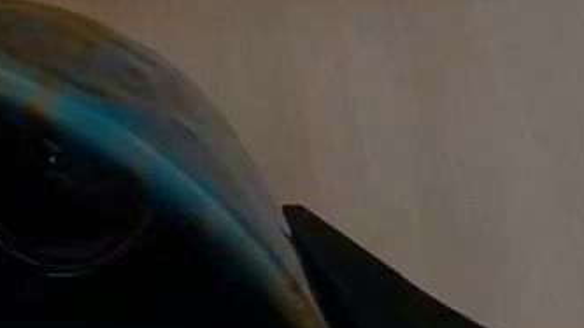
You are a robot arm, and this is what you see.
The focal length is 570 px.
Of the two, the point at (295,228) and the point at (327,86), the one nearest the camera is the point at (295,228).
The point at (384,206) has a depth from the camera of 6 inches.
The distance from the point at (113,25) to the point at (290,27) is 2 inches.
Judging by eye, the point at (120,23) is 6 inches from the camera.
From where the picture was taken, the point at (290,27) is about 6 inches away.
Relative to the camera, the point at (113,25) sits at a depth of 6 inches.
From the lens, the point at (374,74) is about 6 inches away.
